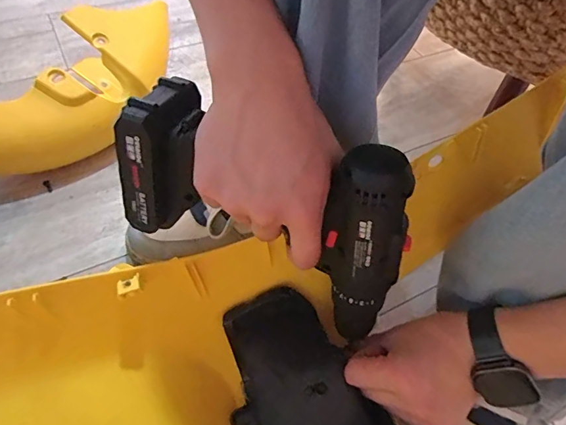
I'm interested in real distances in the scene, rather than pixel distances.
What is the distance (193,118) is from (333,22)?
0.114 m

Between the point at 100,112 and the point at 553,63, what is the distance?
1.775ft

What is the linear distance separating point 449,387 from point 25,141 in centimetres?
51.9

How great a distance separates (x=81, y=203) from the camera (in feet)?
1.805

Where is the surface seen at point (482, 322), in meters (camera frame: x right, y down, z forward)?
(0.164, 0.090, 0.341)

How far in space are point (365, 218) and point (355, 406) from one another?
20.9cm

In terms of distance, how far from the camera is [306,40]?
0.263 metres

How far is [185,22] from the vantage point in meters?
0.853

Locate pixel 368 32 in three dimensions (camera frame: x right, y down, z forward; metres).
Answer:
(0.053, -0.110, 0.254)

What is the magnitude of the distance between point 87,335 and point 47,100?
0.332m

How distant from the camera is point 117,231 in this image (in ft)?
1.741

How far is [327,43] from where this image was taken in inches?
10.28

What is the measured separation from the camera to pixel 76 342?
12.35 inches

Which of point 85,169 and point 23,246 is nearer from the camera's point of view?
point 23,246

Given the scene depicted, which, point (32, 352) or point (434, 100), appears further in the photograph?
point (434, 100)

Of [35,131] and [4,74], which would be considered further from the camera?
[4,74]

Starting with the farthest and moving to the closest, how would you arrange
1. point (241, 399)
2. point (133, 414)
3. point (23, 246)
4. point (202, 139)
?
point (23, 246), point (241, 399), point (133, 414), point (202, 139)

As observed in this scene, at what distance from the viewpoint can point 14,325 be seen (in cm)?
28.2

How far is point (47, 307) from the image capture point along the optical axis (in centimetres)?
29.1

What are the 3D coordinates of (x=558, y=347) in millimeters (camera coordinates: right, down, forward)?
(183, 89, 274)

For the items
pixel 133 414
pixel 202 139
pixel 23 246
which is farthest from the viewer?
pixel 23 246

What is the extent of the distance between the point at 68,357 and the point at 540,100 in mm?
415

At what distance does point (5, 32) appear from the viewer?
77.6cm
